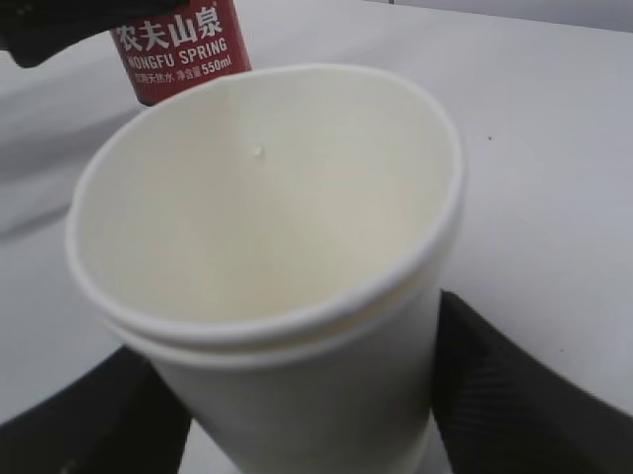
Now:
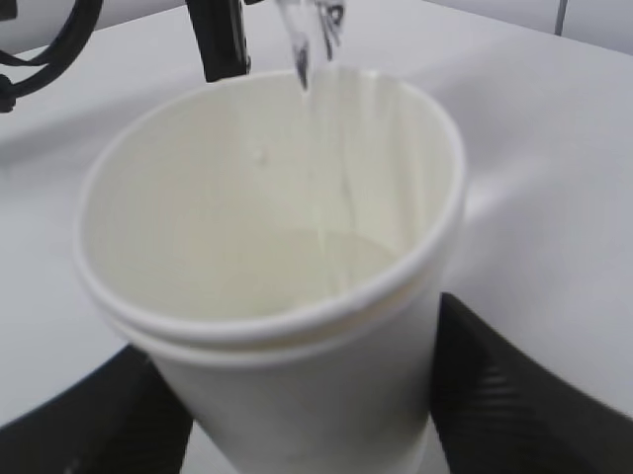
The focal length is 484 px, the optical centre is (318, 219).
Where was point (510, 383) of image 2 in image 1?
on the gripper
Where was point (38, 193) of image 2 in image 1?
out of view
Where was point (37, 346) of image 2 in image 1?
out of view
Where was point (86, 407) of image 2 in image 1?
on the gripper
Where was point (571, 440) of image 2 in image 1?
on the gripper
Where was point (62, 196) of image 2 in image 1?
out of view
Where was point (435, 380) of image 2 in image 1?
on the gripper
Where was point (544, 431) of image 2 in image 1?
on the gripper
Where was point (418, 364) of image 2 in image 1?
on the gripper
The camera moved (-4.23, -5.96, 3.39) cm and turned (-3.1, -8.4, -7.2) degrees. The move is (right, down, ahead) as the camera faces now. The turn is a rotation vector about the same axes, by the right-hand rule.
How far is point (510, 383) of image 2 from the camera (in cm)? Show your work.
Same point in image 1: it moves with the camera, so can't triangulate
Estimated depth ≈ 7.8 cm
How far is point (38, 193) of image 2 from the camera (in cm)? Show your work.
Same point in image 1: out of view, so can't triangulate
Estimated depth ≈ 33.4 cm
